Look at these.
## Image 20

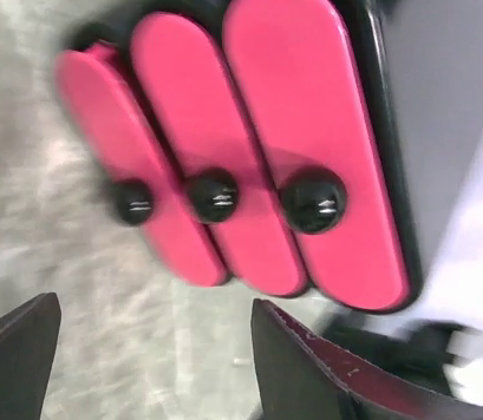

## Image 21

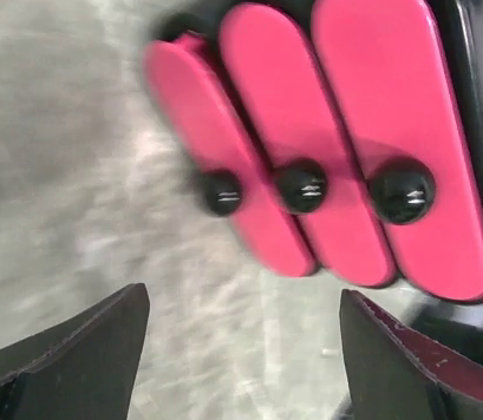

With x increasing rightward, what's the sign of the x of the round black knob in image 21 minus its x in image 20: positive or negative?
positive
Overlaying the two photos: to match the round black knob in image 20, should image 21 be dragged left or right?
left
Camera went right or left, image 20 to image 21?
left
